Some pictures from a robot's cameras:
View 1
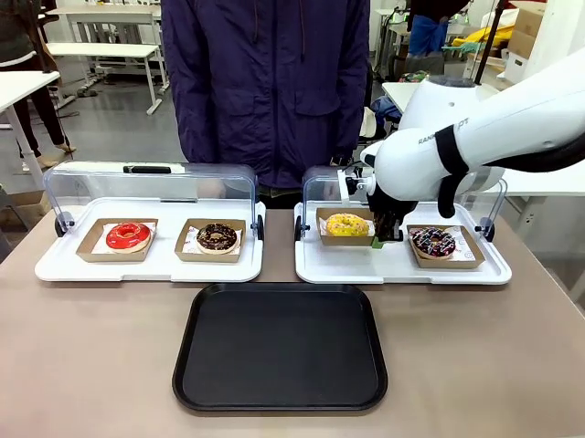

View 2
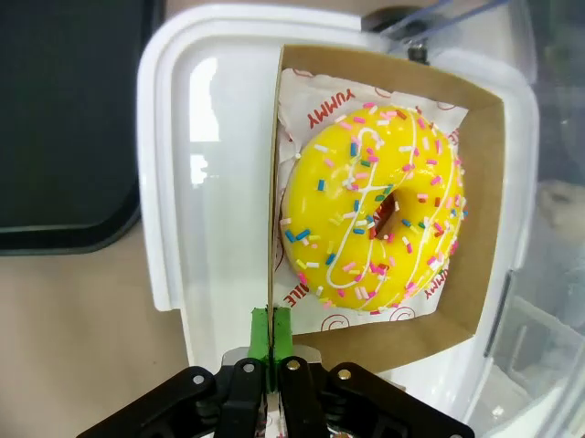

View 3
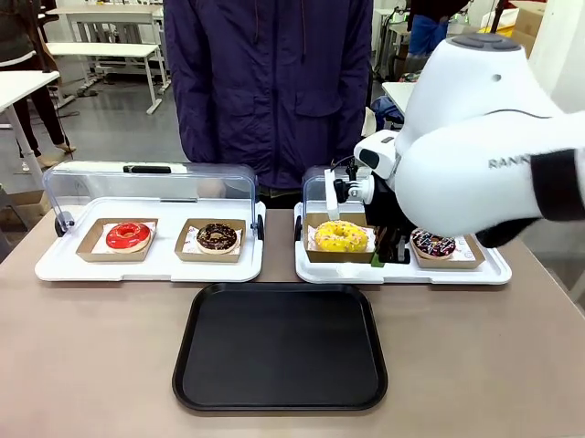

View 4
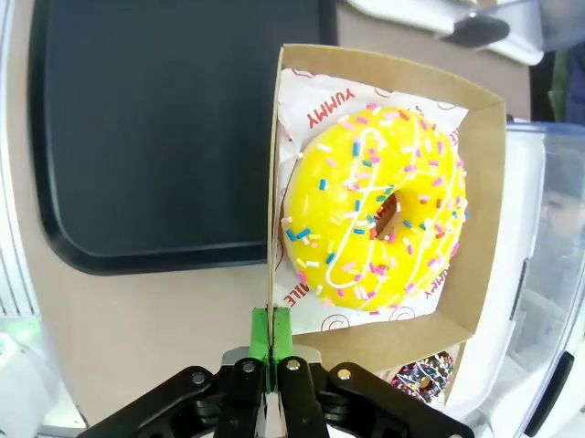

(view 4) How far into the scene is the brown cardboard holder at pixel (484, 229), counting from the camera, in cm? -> About 17.2 cm.
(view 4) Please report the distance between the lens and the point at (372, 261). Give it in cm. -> About 13.1 cm.
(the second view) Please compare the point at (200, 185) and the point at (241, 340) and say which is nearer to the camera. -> The point at (200, 185).
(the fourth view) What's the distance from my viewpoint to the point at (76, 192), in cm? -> About 24.2 cm.
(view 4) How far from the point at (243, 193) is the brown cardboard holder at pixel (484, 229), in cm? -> About 19.0 cm.
